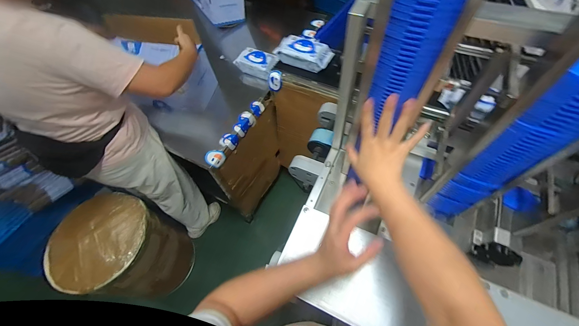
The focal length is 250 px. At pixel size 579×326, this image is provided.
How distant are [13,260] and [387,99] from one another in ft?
5.088

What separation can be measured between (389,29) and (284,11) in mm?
1407

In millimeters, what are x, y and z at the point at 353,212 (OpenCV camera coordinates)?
(94, 72, 366)

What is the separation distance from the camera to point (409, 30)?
30.7 centimetres

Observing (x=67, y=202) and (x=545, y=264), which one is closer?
(x=545, y=264)

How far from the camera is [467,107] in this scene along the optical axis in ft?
1.635

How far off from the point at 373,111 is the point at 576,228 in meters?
0.539

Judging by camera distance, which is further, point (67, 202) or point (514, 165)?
point (67, 202)

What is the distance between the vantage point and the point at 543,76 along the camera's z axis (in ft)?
0.951

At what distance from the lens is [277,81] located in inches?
40.36

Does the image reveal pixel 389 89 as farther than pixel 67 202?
No

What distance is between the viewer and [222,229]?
4.854 ft

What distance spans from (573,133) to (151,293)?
1.471 m

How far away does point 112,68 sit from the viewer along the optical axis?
24.03 inches

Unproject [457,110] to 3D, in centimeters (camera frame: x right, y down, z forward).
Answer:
(35.4, -11.1, 52.4)

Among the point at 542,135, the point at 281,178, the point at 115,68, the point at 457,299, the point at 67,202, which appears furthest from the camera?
the point at 281,178

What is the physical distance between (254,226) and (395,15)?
132.0cm

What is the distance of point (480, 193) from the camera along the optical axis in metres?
0.499

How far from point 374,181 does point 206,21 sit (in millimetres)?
1454

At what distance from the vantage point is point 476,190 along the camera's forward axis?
1.636ft

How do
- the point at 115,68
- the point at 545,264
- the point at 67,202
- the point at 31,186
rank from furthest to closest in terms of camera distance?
the point at 67,202
the point at 31,186
the point at 115,68
the point at 545,264

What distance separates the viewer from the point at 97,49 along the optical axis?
59.1cm

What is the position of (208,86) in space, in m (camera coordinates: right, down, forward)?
(-0.343, -0.325, 1.059)
